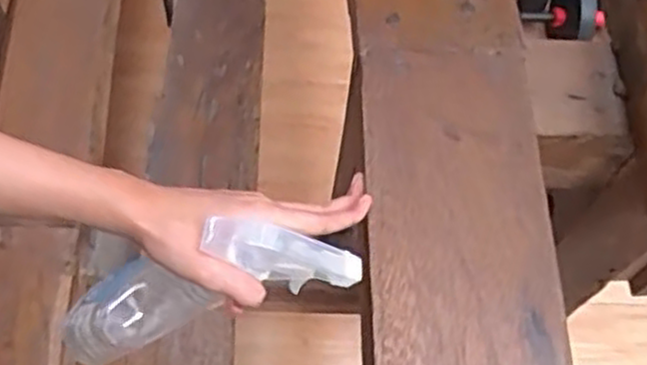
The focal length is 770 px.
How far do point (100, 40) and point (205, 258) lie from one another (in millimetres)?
602

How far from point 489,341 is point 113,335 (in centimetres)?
24.3

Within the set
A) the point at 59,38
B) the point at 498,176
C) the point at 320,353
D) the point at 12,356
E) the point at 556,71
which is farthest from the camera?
the point at 320,353

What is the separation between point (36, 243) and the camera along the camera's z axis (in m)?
0.82

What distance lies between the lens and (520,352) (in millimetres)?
446

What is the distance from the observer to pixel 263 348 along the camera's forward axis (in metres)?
1.44

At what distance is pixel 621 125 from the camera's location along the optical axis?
578mm

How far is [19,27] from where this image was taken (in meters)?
0.93

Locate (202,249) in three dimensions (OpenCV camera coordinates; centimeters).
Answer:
(-6.6, 3.6, 41.8)

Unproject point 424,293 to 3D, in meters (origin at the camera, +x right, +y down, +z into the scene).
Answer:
(0.061, 0.066, 0.461)

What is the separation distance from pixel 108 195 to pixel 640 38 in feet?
1.34

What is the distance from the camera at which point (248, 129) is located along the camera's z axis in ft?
2.95

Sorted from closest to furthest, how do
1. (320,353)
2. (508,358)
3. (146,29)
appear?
(508,358) < (320,353) < (146,29)

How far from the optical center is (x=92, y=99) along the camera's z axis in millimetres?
894

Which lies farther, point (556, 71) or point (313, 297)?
point (313, 297)

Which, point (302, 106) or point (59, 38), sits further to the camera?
point (302, 106)

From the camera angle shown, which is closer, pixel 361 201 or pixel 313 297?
pixel 361 201

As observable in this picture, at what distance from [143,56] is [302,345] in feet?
2.39

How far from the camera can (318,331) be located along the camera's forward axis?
56.77 inches

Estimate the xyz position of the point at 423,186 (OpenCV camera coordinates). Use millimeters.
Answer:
(64, 3, 494)

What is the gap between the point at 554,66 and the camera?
60.8 cm

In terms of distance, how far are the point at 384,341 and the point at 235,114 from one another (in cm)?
51.2

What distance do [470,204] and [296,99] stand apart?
1.24 metres
